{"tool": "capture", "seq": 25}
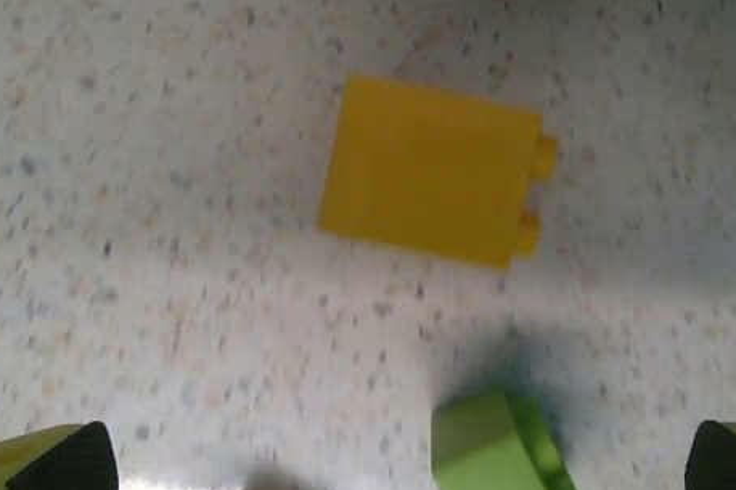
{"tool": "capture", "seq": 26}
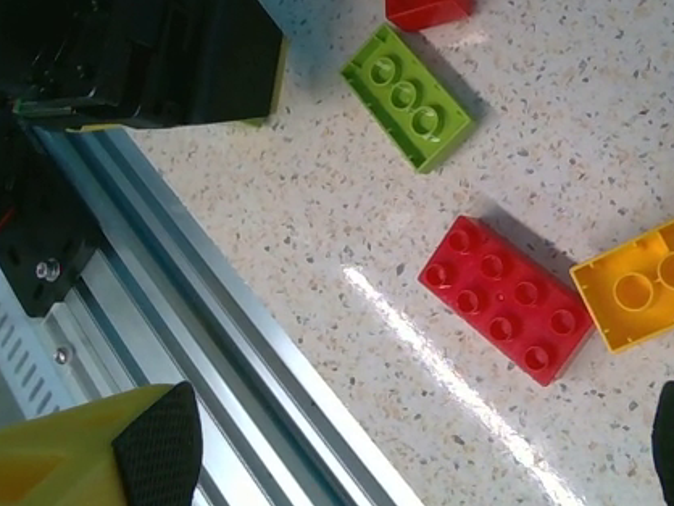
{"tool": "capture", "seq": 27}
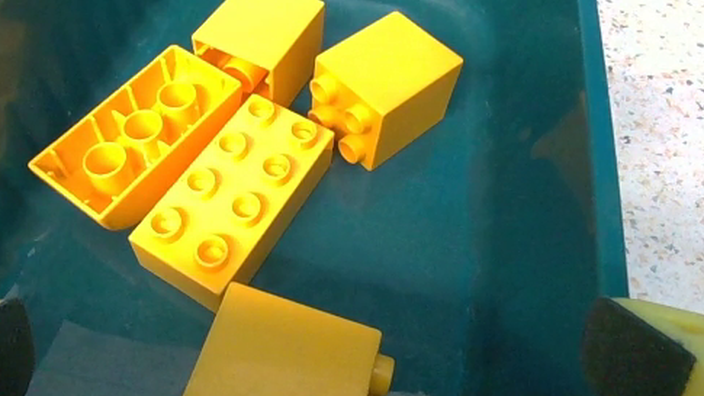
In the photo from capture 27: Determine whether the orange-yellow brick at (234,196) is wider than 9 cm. no
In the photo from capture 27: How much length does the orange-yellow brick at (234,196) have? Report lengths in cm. The true length of the orange-yellow brick at (234,196), not its pixel size, is 7 cm.
